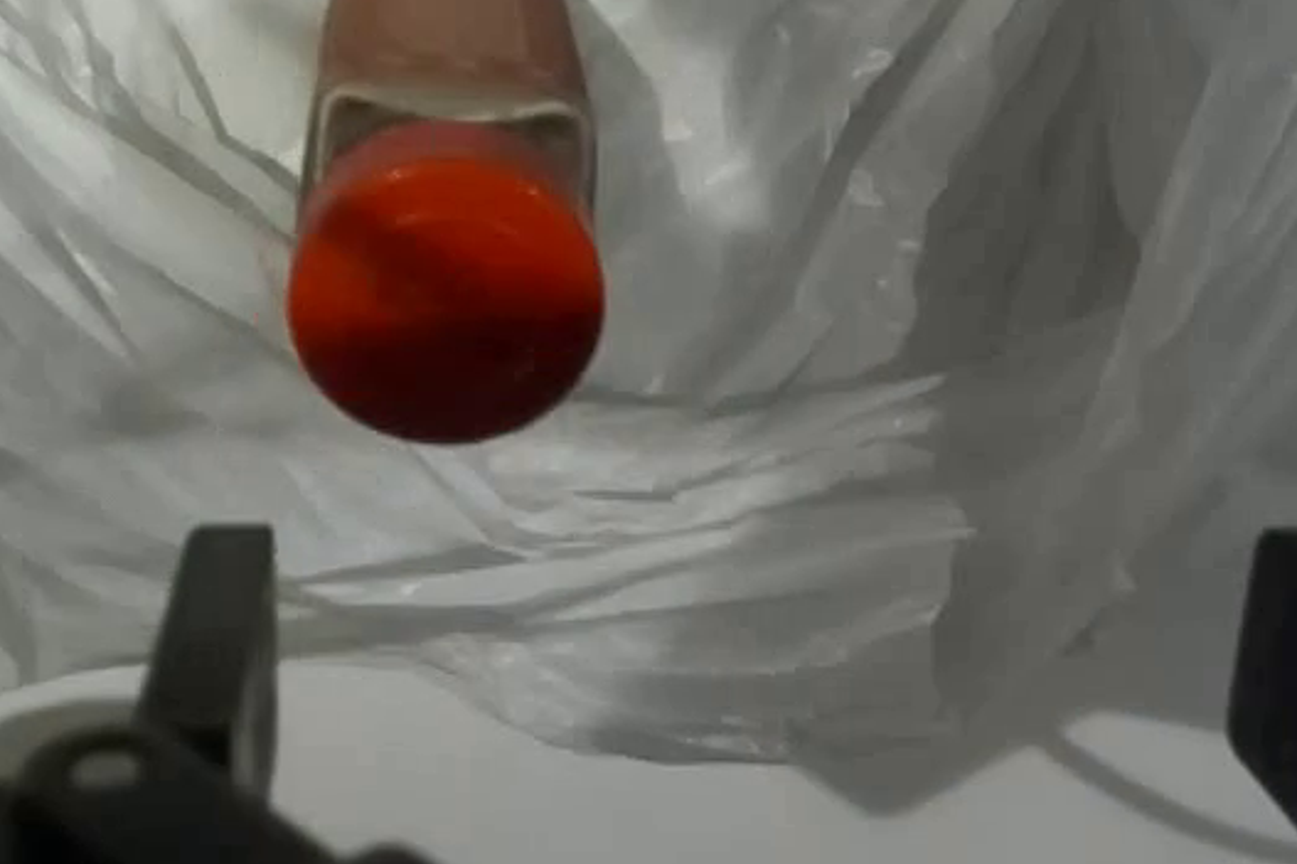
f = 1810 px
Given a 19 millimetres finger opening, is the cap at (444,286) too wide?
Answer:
Yes
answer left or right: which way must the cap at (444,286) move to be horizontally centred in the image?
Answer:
right
